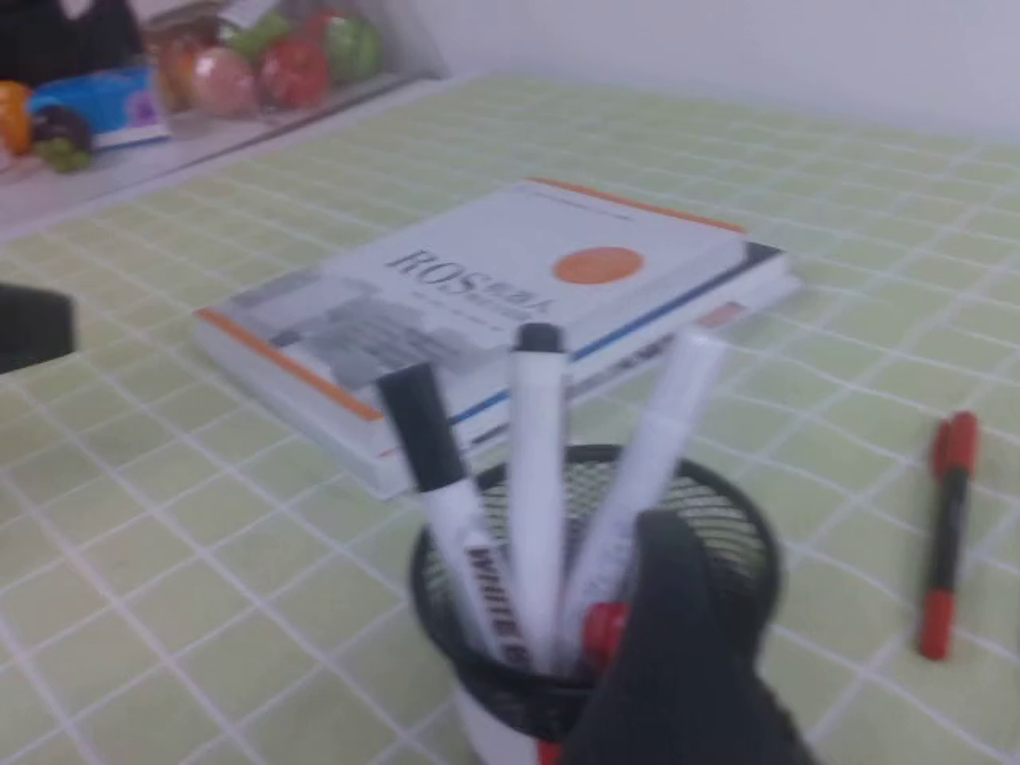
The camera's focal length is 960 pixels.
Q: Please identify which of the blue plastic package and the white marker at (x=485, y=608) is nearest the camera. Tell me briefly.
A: The white marker is nearer the lens.
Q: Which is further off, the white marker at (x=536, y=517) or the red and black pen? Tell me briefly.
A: The red and black pen is the farther one.
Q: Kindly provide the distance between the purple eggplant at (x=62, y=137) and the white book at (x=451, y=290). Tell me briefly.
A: Roughly 67.1 centimetres.
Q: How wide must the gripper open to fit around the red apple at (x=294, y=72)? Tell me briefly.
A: About 7.7 centimetres.
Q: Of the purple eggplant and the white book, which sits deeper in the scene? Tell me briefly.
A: Farther: the purple eggplant
